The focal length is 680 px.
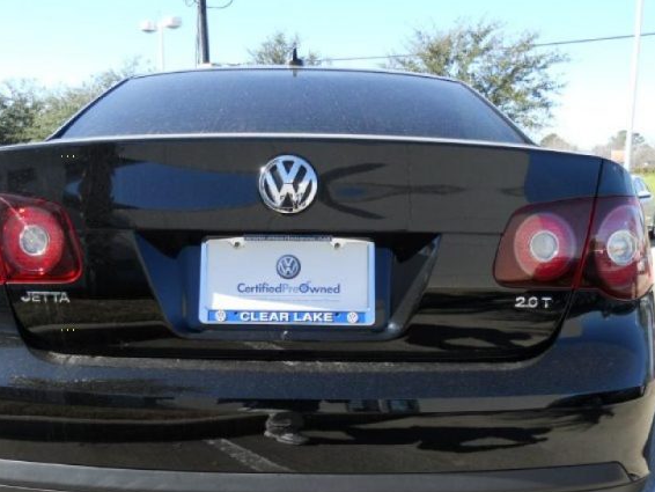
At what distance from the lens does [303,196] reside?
1.52m

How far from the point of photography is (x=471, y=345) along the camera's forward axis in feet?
5.05

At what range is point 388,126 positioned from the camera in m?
2.11

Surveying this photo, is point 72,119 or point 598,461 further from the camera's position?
point 72,119

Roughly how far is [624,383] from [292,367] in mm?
761

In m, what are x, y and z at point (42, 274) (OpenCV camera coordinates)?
(-0.65, 0.07, 1.52)

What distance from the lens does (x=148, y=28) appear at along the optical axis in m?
20.1

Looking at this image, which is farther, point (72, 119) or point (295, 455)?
point (72, 119)

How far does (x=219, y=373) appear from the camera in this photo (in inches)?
57.7

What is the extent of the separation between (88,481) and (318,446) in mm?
508

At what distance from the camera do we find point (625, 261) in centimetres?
165

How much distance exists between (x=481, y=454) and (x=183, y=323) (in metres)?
0.72

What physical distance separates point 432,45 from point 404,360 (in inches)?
884

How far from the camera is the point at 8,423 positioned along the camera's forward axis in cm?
146

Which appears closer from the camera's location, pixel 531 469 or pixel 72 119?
pixel 531 469

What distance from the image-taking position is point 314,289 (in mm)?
1524

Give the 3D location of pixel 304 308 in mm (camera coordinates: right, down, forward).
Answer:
(-52, 142, 1526)

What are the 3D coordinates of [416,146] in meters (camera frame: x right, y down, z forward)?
(0.20, -0.23, 1.57)

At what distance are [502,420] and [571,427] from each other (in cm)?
16

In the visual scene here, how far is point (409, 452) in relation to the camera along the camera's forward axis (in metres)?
1.46

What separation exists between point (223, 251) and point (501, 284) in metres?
0.64
